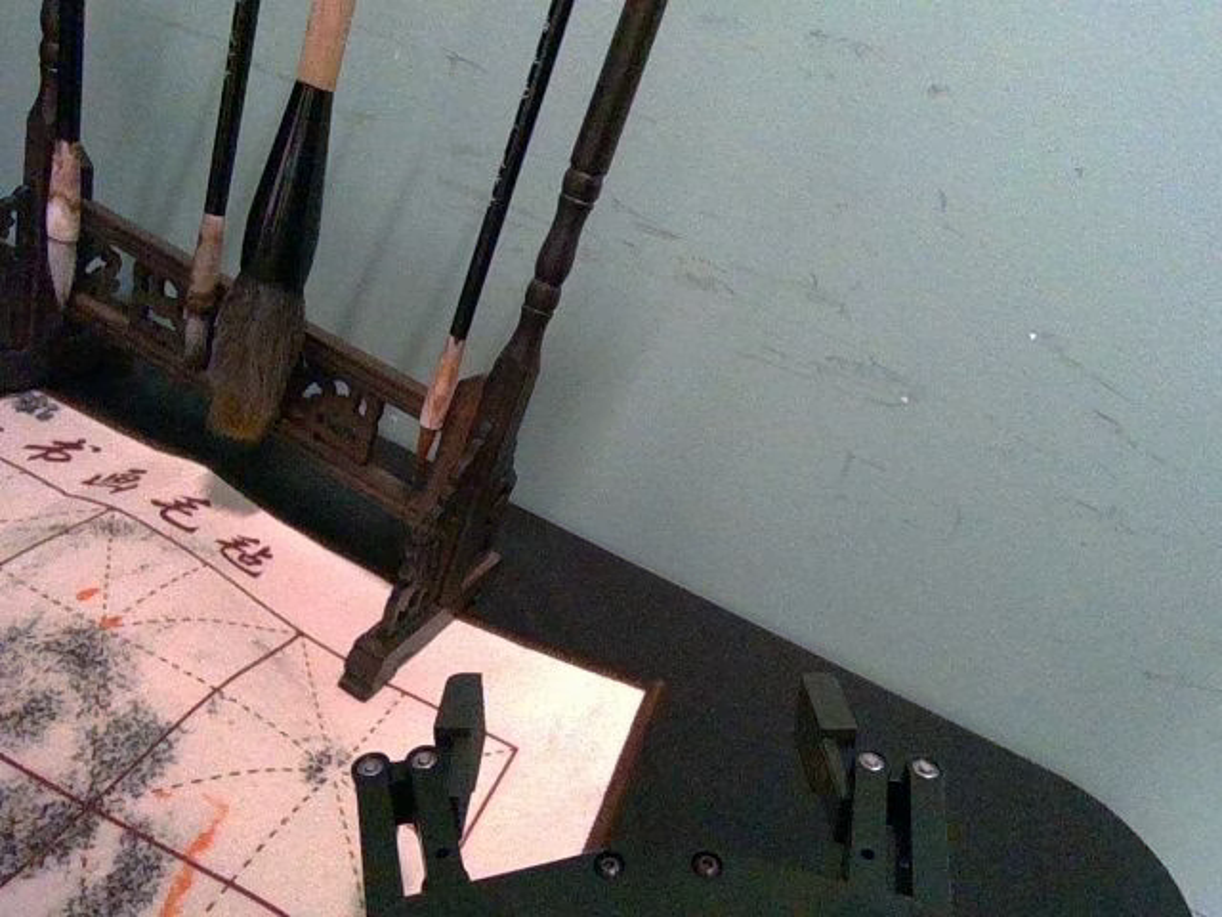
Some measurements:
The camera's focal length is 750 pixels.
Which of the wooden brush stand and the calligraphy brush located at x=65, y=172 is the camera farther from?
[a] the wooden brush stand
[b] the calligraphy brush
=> a
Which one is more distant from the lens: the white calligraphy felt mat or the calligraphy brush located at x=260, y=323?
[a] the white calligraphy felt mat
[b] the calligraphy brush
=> b
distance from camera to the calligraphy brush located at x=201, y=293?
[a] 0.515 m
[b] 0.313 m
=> b
